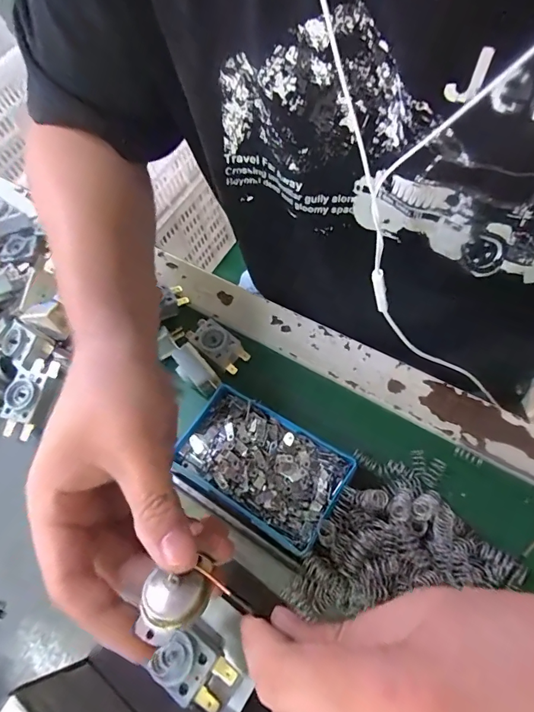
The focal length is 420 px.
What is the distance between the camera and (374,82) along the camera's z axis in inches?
7.82

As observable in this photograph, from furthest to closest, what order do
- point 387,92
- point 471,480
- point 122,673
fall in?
point 471,480 > point 122,673 > point 387,92

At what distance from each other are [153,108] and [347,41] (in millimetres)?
153

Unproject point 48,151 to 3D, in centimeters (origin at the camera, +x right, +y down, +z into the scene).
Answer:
(-15.7, -14.7, 29.9)

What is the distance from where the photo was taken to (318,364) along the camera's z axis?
336 mm

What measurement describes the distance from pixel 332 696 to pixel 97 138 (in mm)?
338

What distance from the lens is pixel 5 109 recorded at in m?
0.956

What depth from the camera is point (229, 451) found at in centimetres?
29.8

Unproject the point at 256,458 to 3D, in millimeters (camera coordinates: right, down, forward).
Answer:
(-7, 73, 295)

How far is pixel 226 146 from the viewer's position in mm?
264

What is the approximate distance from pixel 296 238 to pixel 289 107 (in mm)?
101

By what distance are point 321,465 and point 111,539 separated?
0.482 ft

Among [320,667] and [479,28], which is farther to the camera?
[479,28]

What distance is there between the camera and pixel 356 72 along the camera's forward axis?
0.650 feet

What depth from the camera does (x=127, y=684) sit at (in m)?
0.217

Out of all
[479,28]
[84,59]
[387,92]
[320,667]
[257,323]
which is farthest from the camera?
[257,323]

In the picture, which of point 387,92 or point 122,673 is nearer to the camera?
point 387,92

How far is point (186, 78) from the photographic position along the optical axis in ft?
0.780

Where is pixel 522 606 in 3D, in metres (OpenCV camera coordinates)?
(0.085, 0.083, 0.138)

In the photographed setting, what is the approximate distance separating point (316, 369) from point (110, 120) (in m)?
0.237

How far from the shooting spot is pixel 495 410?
0.987ft

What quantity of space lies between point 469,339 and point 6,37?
5.021 ft
